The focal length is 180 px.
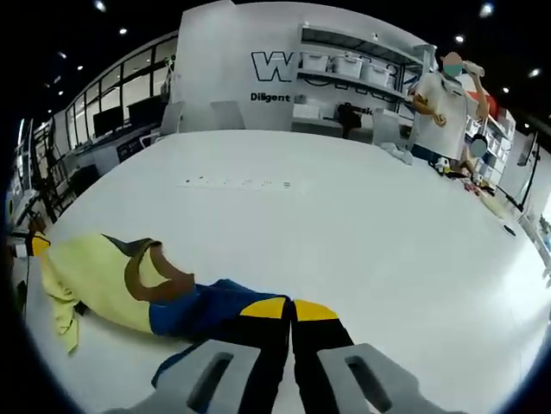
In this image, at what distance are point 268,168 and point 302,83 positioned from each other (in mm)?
2221

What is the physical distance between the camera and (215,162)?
490 millimetres

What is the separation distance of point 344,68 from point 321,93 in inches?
27.37

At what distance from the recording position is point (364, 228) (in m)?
0.278

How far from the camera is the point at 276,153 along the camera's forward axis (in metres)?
0.560

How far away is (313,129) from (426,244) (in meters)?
2.089

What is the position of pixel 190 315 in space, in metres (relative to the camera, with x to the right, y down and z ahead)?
(-0.084, 0.103, 0.139)

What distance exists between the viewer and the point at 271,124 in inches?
92.55

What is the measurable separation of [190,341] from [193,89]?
2676 millimetres

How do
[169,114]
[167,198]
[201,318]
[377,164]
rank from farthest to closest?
[169,114] → [377,164] → [167,198] → [201,318]

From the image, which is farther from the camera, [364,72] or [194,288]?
[364,72]

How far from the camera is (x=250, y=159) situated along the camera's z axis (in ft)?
1.673

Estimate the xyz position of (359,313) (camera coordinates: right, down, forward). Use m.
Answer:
(0.091, 0.115, 0.158)

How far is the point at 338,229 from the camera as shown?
274 millimetres

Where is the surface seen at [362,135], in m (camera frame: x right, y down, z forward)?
(0.967, -0.826, 1.780)

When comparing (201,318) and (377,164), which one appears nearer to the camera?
(201,318)

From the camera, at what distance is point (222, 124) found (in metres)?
1.582

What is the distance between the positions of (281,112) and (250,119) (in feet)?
1.451

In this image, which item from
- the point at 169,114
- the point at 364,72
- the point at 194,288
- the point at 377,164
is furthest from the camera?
the point at 169,114

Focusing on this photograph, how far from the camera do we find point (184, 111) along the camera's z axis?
205.5 centimetres

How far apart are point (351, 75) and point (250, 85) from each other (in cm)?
133.2

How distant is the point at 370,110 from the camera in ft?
6.842

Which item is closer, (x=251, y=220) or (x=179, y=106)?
(x=251, y=220)
